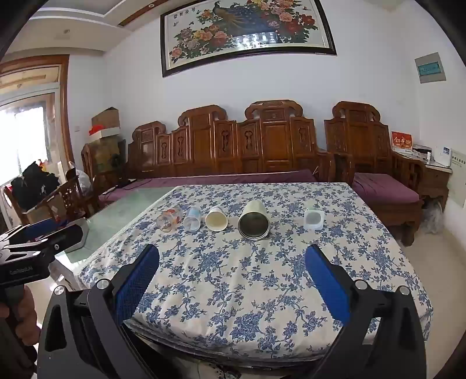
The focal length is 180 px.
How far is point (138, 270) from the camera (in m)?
0.084
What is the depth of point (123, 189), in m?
1.608
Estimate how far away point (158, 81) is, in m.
1.626
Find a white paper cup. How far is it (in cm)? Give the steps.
Position in the image: (215, 219)
Endpoints: (208, 212), (224, 228)
Apparent size = √((224 - 208)² + (228 - 212)²) = 23 px
Real size ≈ 7.4 cm
Depth = focal length · real size / apparent size = 180 · 7.4 / 23 = 57.9 cm
